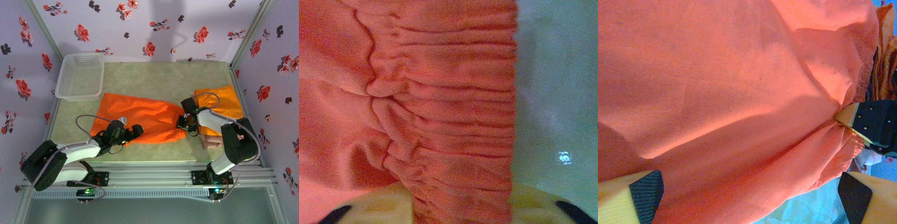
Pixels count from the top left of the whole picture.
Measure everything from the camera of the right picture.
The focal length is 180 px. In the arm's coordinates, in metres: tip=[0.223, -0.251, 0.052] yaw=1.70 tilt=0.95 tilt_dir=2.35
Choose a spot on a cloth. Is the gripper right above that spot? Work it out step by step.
Cloth: pixel (738, 93)
Where the gripper would land: (704, 155)
Offset right in the picture ≈ 0.026 m
Offset up in the picture ≈ 0.044 m
Picture right, in the arm's axes = (cos(yaw), sin(yaw)) = (cos(1.70), sin(1.70)) = (-0.129, 0.992)
Picture up, in the arm's axes = (-sin(yaw), cos(yaw)) = (-0.992, -0.129)
Move = offset right × picture right + offset up × picture up = 0.026 × (-0.129, 0.992) + 0.044 × (-0.992, -0.129) = (-0.047, 0.020) m
Target = tip + move = (0.223, -0.251) + (-0.047, 0.020) = (0.176, -0.231) m
Distance to move = √((-0.047)² + 0.020²) = 0.051 m
Lined up (within 0.02 m)? 0.051 ≥ 0.02, so no
